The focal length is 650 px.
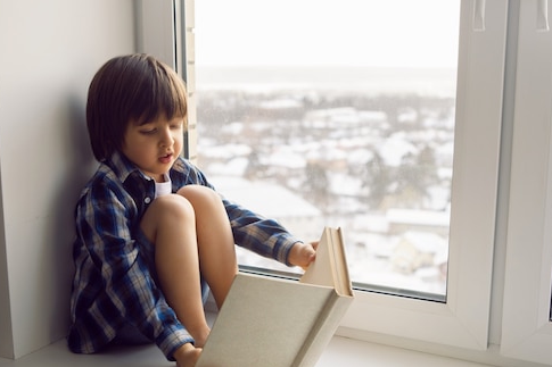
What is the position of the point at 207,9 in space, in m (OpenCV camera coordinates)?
(-0.13, -0.32, 1.20)

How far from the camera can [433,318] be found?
3.36 feet

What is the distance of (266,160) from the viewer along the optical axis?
1169mm

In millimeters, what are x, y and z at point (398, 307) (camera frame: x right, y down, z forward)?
(201, 203, 1053)

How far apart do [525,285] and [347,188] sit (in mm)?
320

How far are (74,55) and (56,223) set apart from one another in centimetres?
28

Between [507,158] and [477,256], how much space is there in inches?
6.0

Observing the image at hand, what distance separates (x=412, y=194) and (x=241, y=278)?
38 centimetres

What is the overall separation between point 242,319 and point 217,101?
0.51 metres

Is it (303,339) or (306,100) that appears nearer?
(303,339)

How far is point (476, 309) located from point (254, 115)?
503 millimetres

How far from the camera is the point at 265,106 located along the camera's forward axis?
1.15 meters

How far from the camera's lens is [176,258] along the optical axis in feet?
3.11

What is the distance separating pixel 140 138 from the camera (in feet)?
3.28

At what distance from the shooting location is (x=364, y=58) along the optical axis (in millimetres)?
1047

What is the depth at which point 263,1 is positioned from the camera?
3.71 feet

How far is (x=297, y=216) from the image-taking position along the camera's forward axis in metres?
1.16

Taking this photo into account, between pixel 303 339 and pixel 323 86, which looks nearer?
pixel 303 339

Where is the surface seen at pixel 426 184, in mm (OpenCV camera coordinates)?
(238, 2, 1026)

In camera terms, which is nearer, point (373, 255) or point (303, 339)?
point (303, 339)

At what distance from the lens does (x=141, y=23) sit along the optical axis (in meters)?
1.22
